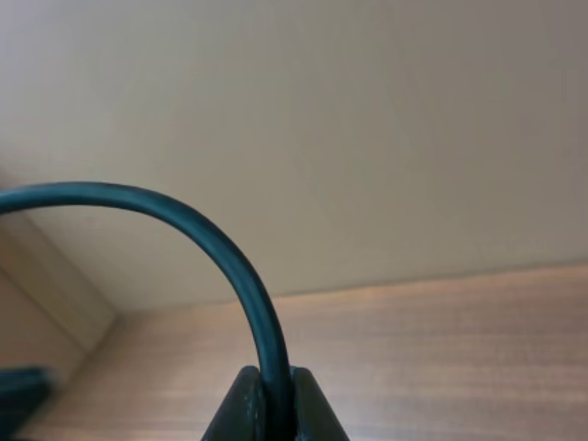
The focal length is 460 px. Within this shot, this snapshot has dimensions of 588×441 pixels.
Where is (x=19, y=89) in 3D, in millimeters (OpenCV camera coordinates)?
(-413, -196, 669)

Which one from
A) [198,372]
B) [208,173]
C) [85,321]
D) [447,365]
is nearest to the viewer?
[447,365]

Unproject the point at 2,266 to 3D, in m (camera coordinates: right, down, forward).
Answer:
(-0.566, 0.089, 0.863)

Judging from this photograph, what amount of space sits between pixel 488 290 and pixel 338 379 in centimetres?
22.0

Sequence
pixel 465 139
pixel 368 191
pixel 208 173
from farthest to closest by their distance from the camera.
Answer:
pixel 208 173 → pixel 368 191 → pixel 465 139

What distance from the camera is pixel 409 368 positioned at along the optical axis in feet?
1.800

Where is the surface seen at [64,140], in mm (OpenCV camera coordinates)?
(-365, -127, 712)

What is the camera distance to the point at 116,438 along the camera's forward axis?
71.9cm

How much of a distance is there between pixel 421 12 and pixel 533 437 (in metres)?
0.404

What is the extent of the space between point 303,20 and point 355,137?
14.3 centimetres

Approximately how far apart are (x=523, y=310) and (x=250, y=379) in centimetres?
53.1

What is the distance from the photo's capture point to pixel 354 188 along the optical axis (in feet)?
1.928

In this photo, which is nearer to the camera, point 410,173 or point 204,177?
point 410,173

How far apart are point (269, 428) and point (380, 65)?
445 millimetres

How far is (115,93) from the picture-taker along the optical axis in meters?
0.613

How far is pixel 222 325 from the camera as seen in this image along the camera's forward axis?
2.656 ft

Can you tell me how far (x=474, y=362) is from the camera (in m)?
0.513

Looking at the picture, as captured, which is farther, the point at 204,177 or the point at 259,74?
the point at 204,177

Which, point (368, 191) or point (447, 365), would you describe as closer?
point (447, 365)

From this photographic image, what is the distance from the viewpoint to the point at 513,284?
566 mm

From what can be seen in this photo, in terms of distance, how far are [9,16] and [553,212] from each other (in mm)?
713

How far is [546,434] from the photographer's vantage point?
1.382ft

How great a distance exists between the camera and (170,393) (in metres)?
0.738
